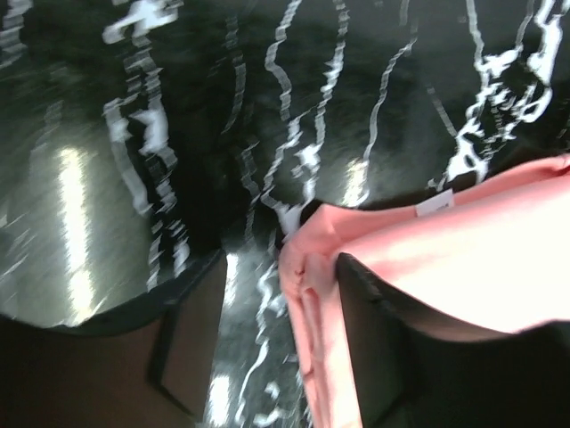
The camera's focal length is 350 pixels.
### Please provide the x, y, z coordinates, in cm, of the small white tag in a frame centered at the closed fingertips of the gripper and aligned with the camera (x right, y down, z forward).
[8.3, -2.7, 3.9]

